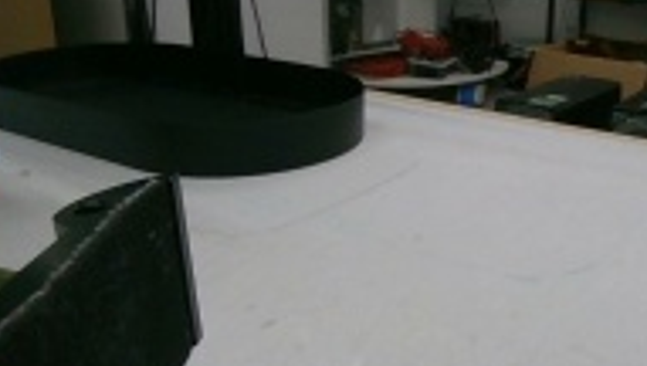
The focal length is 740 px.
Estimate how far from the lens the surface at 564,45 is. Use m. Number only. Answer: 2.76
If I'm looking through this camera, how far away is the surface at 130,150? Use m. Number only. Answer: 0.42
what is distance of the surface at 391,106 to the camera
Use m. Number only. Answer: 0.53
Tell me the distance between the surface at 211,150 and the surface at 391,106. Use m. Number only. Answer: 0.17
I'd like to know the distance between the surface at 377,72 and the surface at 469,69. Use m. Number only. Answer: 0.39
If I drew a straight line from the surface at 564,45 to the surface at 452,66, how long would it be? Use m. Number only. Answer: 0.46
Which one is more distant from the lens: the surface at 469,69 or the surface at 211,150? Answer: surface at 469,69
